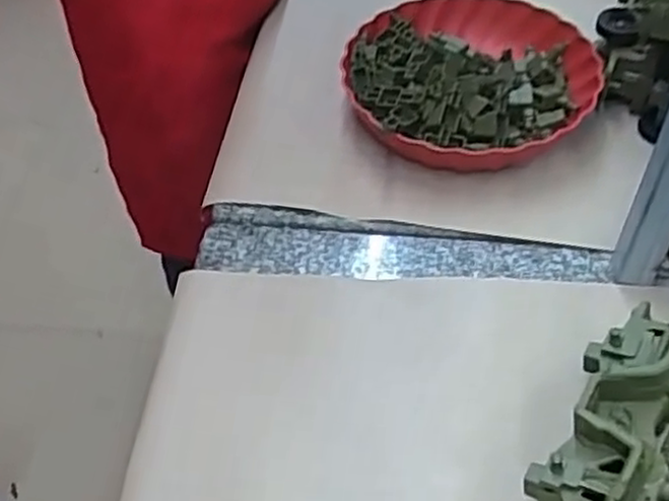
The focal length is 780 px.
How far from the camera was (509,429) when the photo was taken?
57.0cm

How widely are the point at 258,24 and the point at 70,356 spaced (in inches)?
37.78

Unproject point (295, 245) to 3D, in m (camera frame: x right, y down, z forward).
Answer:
(-0.034, -0.004, 0.694)

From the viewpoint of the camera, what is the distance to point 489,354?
1.979 ft

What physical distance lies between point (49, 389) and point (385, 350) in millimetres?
1192

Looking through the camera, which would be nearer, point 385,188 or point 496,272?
point 496,272

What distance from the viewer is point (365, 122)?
739 mm

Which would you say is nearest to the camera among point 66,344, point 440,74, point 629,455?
point 629,455

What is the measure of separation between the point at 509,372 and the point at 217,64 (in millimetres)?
479

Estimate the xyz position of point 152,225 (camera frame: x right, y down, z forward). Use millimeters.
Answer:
(-233, -32, 1002)

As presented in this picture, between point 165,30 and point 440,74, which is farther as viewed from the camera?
point 165,30

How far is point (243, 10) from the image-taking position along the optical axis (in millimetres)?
839

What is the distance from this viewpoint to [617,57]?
0.76 meters

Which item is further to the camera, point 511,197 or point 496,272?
point 511,197

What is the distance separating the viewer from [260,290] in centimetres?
66.4

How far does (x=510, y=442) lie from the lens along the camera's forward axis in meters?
0.56

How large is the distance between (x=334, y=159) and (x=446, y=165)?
14.5 centimetres

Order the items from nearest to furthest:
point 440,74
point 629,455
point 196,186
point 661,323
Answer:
point 629,455
point 661,323
point 440,74
point 196,186

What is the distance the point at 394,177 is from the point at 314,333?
0.646 ft

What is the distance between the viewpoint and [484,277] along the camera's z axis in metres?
0.66

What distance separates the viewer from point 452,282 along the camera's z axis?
25.72 inches

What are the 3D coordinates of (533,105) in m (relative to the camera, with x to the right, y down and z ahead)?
(0.187, -0.135, 0.745)

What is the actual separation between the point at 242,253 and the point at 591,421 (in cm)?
33.3
